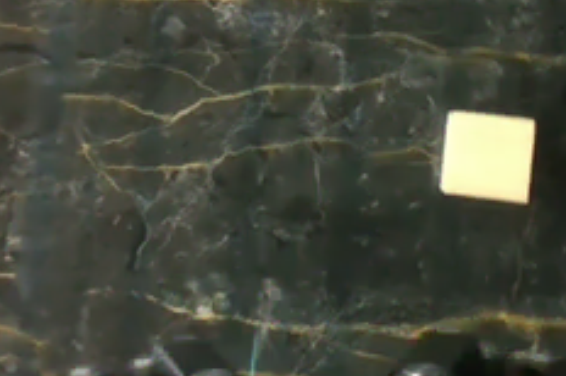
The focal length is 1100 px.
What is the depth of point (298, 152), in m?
0.431
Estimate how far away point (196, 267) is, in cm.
42.7
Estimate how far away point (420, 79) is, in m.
0.434
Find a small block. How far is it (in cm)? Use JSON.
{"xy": [489, 140], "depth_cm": 40.4}
